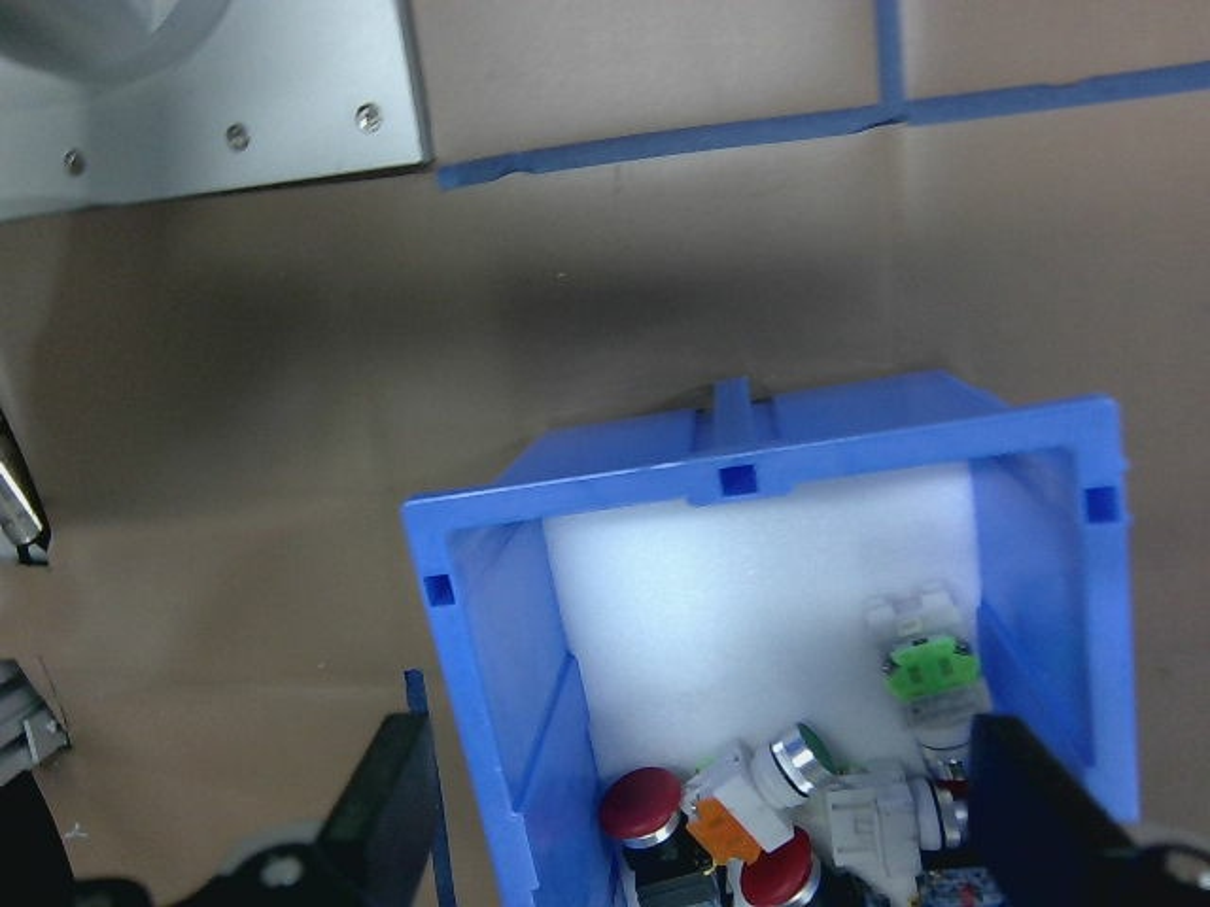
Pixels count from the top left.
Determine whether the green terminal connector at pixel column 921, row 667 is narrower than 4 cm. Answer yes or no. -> yes
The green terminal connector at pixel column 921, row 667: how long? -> 3.4 cm
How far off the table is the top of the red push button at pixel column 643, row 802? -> 6.2 cm
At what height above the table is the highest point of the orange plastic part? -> 5.8 cm
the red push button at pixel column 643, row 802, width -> 3.7 cm
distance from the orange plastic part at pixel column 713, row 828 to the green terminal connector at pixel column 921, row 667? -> 11.1 cm
